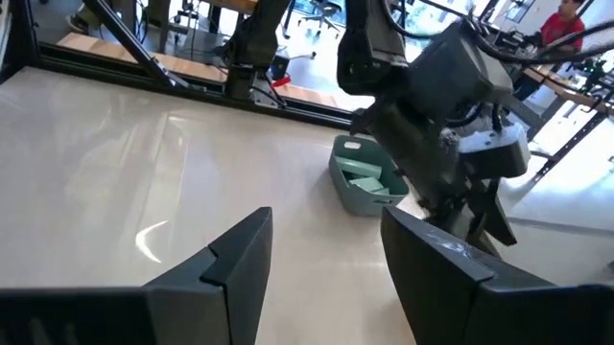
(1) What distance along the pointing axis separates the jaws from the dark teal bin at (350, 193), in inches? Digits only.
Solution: 13.6
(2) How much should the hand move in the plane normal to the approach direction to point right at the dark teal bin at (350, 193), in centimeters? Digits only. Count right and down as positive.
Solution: (5.9, 14.9)
